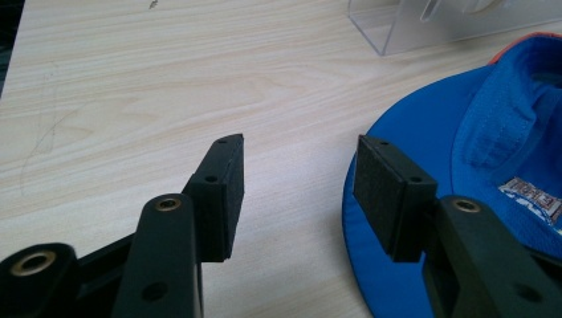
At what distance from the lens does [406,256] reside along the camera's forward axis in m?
0.081

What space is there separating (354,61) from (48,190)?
0.224 meters

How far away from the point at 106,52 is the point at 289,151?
170 millimetres

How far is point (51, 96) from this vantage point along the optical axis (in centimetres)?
19.8

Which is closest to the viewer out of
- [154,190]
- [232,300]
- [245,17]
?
[232,300]

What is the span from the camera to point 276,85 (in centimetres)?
21.2

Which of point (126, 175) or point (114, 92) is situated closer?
point (126, 175)

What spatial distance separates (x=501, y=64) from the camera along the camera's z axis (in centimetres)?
15.8

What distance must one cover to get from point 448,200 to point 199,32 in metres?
0.237

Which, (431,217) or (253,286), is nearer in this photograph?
(431,217)

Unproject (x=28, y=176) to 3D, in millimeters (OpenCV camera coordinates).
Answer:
(-144, 11, 163)

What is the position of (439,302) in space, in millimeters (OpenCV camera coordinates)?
(36, 32, 64)

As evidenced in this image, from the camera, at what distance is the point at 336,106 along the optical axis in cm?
20.2

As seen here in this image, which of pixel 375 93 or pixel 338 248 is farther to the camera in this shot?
pixel 375 93

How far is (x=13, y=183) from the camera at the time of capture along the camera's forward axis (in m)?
0.160

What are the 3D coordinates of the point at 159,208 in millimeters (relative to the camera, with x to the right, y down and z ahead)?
(-30, 13, 72)

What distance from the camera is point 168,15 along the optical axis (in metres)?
0.257

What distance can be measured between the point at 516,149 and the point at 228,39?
0.699 feet

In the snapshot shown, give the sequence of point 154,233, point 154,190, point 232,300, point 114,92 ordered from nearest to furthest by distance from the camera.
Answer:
point 154,233 → point 232,300 → point 154,190 → point 114,92

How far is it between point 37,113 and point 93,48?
71 millimetres

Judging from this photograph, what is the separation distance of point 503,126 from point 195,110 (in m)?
0.182

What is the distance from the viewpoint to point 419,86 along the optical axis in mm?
217

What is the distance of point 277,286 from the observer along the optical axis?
13.5 centimetres
